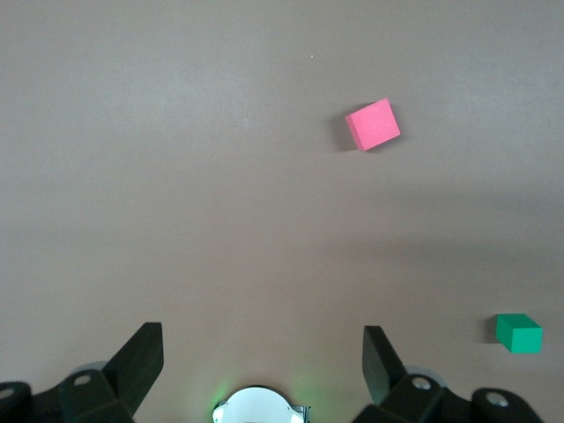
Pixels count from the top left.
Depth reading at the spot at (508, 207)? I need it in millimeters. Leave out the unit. 591
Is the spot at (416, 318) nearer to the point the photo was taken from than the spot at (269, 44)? No
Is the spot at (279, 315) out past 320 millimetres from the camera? Yes
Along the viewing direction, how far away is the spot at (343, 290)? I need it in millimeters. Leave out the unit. 641
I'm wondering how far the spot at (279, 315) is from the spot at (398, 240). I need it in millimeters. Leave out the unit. 265
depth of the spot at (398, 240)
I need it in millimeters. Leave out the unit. 614
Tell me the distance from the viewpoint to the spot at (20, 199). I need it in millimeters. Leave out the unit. 636
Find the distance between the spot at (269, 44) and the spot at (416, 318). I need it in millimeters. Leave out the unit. 556
